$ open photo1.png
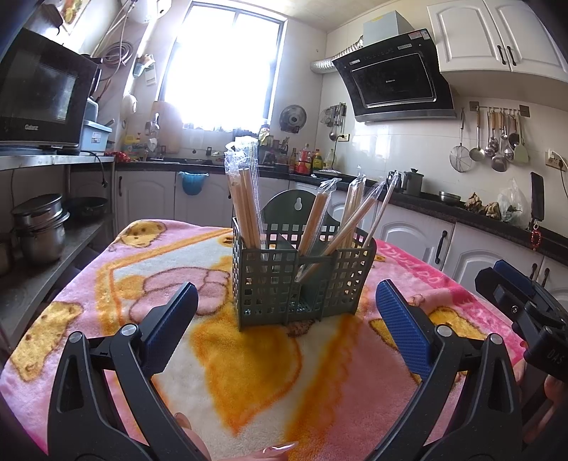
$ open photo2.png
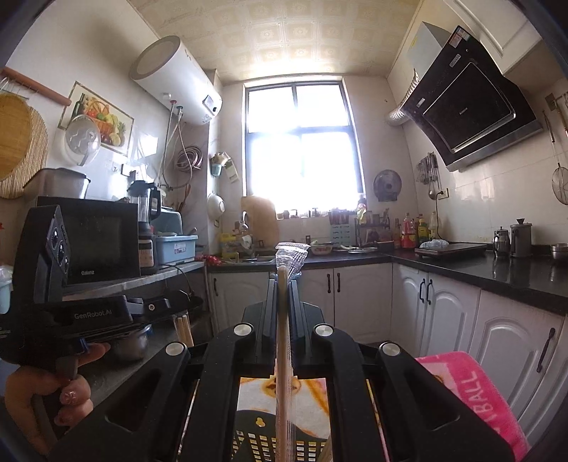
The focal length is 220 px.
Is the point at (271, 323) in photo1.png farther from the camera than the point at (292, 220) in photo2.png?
no
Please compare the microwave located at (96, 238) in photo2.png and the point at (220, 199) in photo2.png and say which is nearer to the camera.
the microwave located at (96, 238) in photo2.png
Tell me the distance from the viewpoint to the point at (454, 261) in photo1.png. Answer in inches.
about 24 inches
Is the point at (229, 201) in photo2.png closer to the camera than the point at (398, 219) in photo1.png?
no
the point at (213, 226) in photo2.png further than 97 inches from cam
no
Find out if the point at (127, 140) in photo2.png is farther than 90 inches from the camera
no
